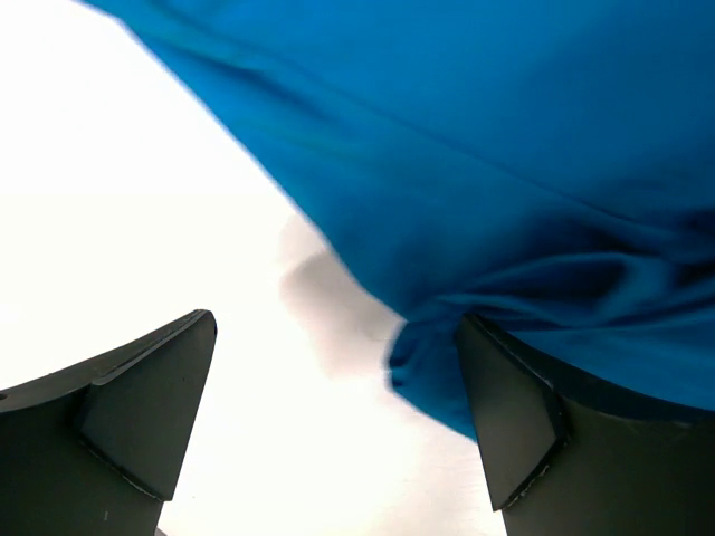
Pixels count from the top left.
<question>Depth of point [630, 419] from the viewer, in centimeters?</question>
<answer>5.9 cm</answer>
<question>Who's farther from the camera here, point [307, 125] or point [492, 350]?</question>
<answer>point [307, 125]</answer>
<question>Does point [551, 274] fall at a range of less than 30 cm from the camera? Answer yes or no.</question>
<answer>yes</answer>
<question>Is the gap between the camera and point [17, 361] smaller than 20 cm? Answer yes or no.</question>
<answer>no</answer>
